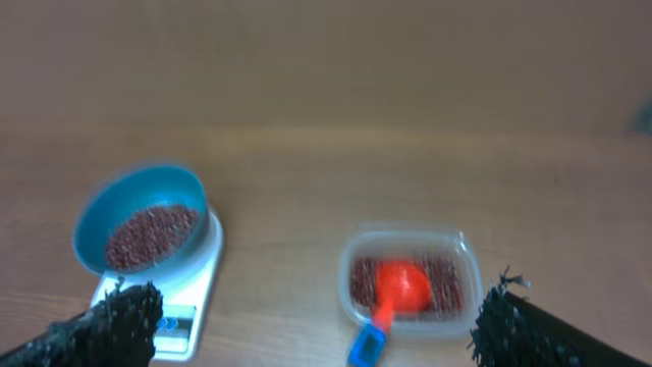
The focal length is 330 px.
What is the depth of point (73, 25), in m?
0.547
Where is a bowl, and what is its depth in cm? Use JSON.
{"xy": [164, 185], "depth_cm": 49.5}
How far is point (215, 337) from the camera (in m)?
0.425
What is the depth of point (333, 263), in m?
0.478
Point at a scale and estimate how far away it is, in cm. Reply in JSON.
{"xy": [181, 281], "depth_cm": 44.3}
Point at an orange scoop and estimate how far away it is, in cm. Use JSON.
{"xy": [403, 292], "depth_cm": 39.2}
